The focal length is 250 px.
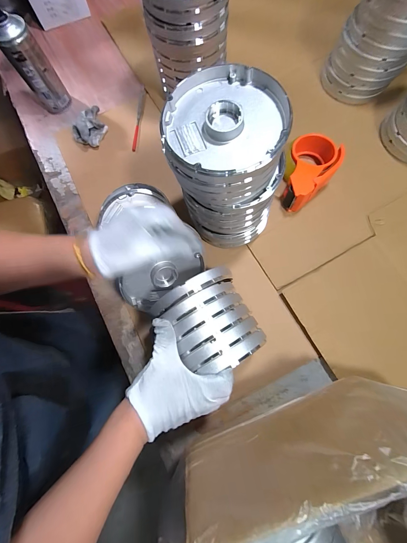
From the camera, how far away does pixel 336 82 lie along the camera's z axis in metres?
0.499

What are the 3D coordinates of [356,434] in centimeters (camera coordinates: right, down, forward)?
(14.4, 15.2, 24.8)

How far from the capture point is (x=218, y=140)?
264mm

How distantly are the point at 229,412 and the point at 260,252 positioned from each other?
0.888 feet

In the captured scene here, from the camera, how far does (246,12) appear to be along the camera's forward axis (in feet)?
1.893

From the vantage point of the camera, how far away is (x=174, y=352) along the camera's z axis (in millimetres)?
300

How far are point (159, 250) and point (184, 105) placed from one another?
0.565ft

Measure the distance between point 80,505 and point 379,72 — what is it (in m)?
0.752

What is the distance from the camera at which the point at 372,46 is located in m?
0.427

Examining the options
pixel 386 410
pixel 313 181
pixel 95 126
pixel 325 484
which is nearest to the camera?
pixel 325 484

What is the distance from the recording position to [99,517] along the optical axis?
0.229 m

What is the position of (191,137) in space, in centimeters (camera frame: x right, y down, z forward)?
(-1.3, -15.0, 26.9)

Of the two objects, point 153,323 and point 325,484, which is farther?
point 153,323

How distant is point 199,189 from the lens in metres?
0.286

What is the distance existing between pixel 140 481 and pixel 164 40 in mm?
1452

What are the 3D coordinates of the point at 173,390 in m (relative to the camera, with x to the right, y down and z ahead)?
(-0.033, 0.127, 0.277)

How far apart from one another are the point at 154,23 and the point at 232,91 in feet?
0.748

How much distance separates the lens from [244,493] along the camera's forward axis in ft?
0.784

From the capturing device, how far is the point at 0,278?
0.251 metres

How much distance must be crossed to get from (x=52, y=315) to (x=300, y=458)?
1.627 feet

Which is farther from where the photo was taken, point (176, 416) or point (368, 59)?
point (368, 59)

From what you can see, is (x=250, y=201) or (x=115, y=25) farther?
(x=115, y=25)

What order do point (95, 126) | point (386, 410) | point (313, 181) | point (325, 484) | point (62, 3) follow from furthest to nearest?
point (62, 3) > point (95, 126) > point (313, 181) > point (386, 410) > point (325, 484)
